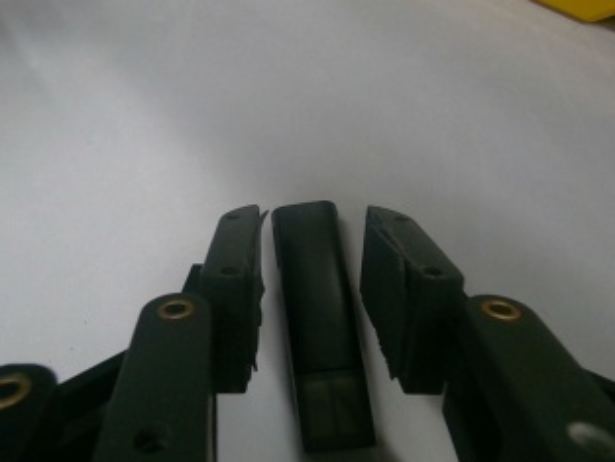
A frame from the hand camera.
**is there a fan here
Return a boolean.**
False

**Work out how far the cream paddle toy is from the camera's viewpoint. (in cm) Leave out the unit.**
Not in view

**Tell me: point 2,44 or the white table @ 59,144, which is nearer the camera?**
white table @ 59,144

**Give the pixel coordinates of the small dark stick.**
319,321

